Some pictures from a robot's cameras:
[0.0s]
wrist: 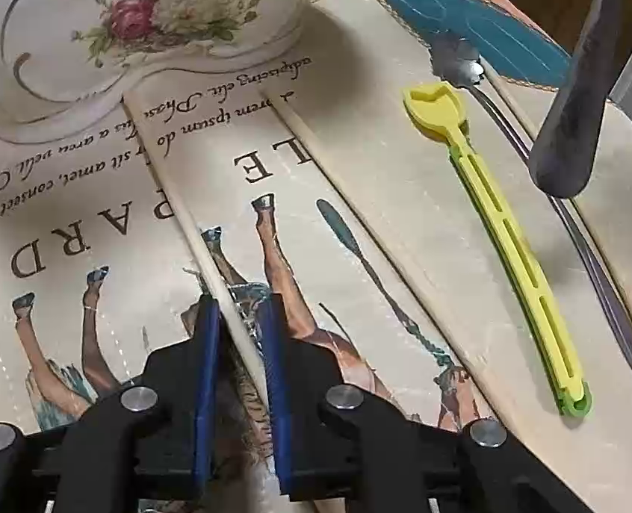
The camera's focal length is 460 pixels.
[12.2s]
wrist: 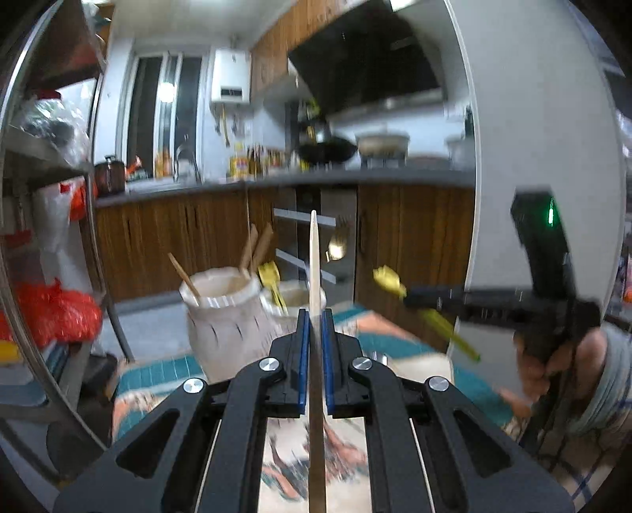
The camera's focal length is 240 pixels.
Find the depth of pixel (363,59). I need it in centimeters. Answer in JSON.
{"result_cm": 93}
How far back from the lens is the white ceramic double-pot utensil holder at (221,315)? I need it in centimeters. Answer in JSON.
{"result_cm": 21}
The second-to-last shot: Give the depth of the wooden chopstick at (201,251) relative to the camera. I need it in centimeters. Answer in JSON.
{"result_cm": 14}
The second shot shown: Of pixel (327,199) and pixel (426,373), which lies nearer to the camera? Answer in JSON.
{"result": "pixel (426,373)"}
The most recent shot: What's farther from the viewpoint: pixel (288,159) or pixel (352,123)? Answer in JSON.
{"result": "pixel (288,159)"}
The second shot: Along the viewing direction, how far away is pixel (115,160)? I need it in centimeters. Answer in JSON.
{"result_cm": 112}
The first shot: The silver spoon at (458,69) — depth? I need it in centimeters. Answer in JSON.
{"result_cm": 19}
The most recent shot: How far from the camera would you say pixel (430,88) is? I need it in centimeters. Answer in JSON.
{"result_cm": 83}
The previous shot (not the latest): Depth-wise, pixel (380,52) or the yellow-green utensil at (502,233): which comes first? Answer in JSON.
{"result": "yellow-green utensil at (502,233)"}
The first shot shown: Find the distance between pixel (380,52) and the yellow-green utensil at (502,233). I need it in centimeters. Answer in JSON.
{"result_cm": 10}
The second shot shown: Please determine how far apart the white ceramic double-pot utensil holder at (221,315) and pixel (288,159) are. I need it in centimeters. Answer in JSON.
{"result_cm": 190}
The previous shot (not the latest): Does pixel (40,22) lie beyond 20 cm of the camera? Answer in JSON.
{"result": false}
